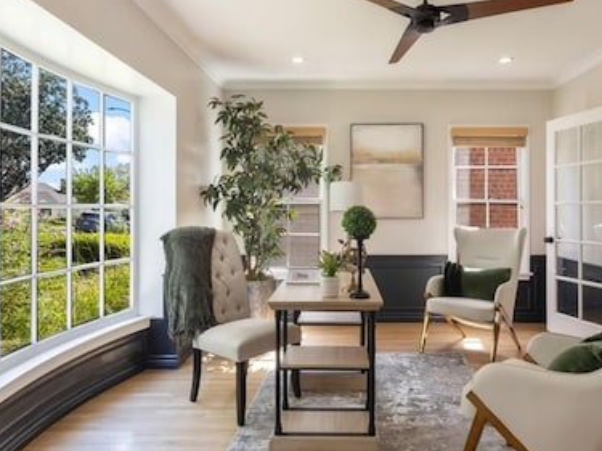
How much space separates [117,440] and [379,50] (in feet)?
10.4

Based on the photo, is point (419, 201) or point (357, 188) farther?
point (419, 201)

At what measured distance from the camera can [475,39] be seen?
3.38 metres

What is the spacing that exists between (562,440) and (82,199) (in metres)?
2.91

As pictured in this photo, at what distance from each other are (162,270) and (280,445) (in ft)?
5.96

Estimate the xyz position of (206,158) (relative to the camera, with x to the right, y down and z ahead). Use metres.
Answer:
(-0.85, -0.63, 4.40)

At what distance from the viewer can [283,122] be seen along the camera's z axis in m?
4.85

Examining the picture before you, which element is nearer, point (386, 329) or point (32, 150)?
point (32, 150)

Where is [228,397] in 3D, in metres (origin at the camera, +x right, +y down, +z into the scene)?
(-0.43, 1.05, 3.00)

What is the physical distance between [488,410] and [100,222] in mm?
2683

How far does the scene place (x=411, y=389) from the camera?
3004mm

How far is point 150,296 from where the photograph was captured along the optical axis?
11.9 feet

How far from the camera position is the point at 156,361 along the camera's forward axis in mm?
3562

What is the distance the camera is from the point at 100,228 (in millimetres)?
3307

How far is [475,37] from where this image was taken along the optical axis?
335 centimetres

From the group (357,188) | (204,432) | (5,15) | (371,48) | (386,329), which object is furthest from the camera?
(386,329)

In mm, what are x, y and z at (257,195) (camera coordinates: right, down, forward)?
(-361, -273, 4146)

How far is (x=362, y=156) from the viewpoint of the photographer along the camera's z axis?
474 centimetres

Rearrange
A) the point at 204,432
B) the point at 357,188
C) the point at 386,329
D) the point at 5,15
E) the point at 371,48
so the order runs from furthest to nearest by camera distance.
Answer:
the point at 386,329 > the point at 371,48 > the point at 357,188 > the point at 204,432 > the point at 5,15

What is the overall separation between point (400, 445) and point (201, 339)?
51.0 inches

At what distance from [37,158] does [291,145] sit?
2.09 m

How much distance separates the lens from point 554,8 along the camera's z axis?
9.21ft

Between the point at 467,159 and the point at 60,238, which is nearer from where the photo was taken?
the point at 60,238
